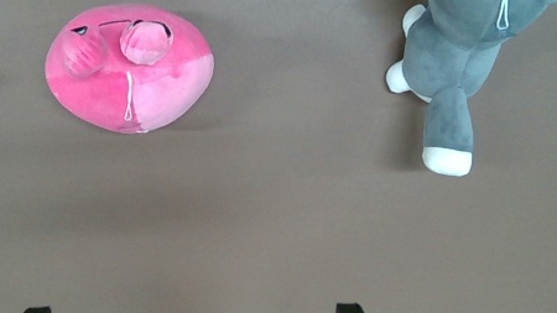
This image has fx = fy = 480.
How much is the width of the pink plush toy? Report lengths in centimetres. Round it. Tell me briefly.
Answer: Roughly 19cm.
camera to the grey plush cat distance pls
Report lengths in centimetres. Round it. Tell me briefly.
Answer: I'd say 49cm.
